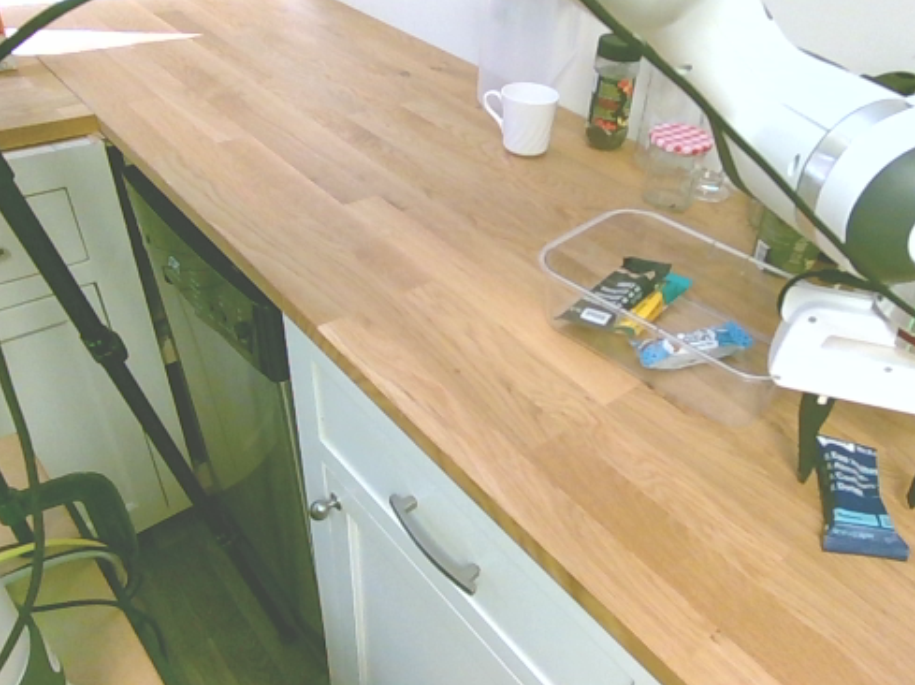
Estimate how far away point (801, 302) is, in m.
0.511
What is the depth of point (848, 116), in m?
0.396
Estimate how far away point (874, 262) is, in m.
0.388
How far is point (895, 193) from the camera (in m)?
0.365
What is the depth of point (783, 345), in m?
0.525
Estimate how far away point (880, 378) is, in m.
0.517
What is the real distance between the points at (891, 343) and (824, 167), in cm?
17.1
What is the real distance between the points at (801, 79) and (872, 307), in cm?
16.4
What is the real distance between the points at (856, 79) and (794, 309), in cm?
15.9
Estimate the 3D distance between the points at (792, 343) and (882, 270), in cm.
13.7
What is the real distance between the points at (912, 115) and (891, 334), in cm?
17.2
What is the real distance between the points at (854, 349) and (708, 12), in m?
0.257
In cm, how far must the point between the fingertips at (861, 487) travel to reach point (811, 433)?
7.6
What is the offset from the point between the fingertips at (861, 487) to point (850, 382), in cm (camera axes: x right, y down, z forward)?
-4.0, -9.0, -7.0
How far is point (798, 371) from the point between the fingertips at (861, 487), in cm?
13.8
